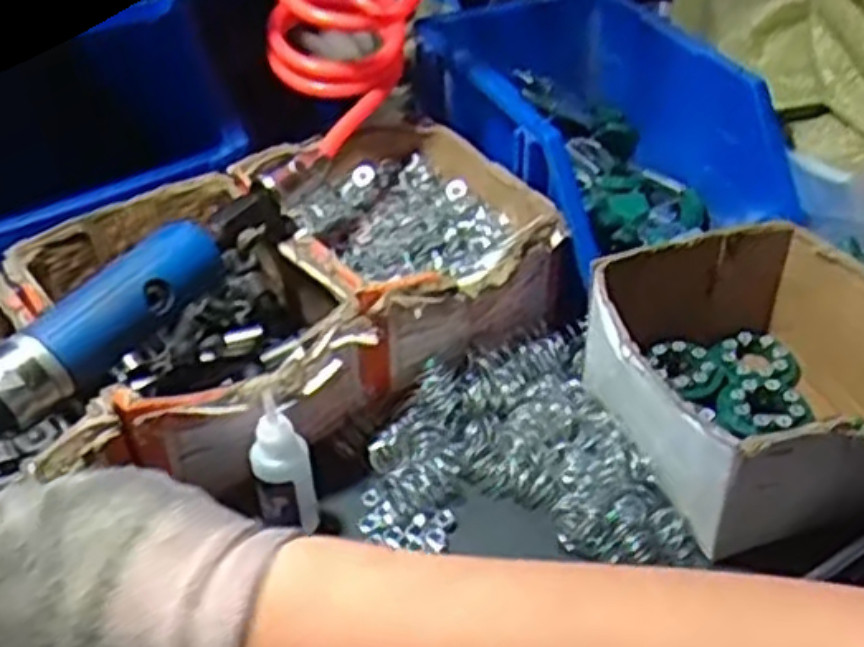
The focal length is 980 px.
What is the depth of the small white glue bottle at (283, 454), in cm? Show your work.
Edge pixels: (267, 391), (291, 526)
Physical span: about 6.2 cm
Span in the image = sqrt((291 - 267)^2 + (526 - 391)^2) = 137 px
Depth = focal length * physical span / span in the image = 980 * 6.2 / 137 = 44.4 cm
